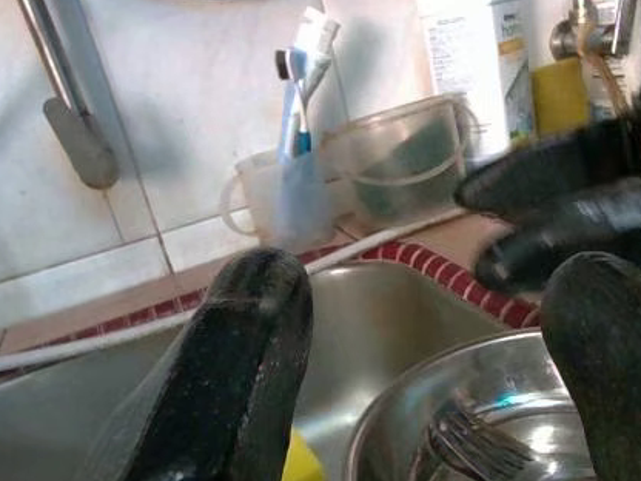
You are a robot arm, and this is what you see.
Work out which of the surface at (483, 343) and the surface at (333, 201) is closer to the camera.

surface at (483, 343)

Work out which of the surface at (137, 207) and the surface at (456, 438) is closer to the camera.

surface at (456, 438)

Work out which of the surface at (31, 182) and the surface at (538, 423) is closer to the camera.

surface at (538, 423)

Depth to the surface at (77, 102), please. [centimetres]

47.3

Tell me the distance between the surface at (333, 201) and the surface at (483, 343). [centimetres]

27.5

